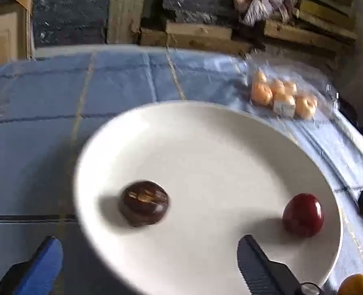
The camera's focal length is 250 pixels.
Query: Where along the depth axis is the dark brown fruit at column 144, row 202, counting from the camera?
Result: The camera is 190mm from the dark brown fruit at column 144, row 202.
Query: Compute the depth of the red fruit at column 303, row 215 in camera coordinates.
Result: 205mm or so.
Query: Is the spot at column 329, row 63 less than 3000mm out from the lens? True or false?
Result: true
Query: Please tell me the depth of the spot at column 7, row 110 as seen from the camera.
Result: It's 311mm away.
